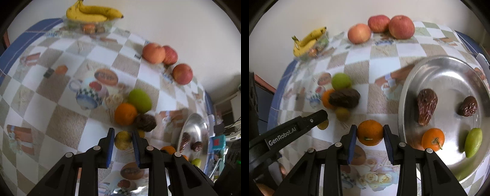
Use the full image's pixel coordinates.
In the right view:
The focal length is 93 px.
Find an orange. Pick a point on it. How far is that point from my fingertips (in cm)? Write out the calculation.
Where the fingertips would meet: pixel (369, 129), depth ~ 12.9 cm
Orange: pixel (370, 133), depth ~ 10.4 cm
Ahead = object depth - fingertip depth = 10.4 - 12.9 = -2.5 cm
Right of the fingertips ~ 0.0 cm
Down from the fingertips ~ -0.2 cm
Total distance = sqrt(ahead**2 + right**2 + down**2) = sqrt((-2.5)**2 + 0.0**2 + (-0.2)**2) = 2.5 cm
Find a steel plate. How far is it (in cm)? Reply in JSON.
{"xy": [445, 72], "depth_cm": 13.0}
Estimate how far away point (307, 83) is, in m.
0.250
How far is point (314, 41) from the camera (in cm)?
25.8
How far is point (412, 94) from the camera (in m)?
0.128
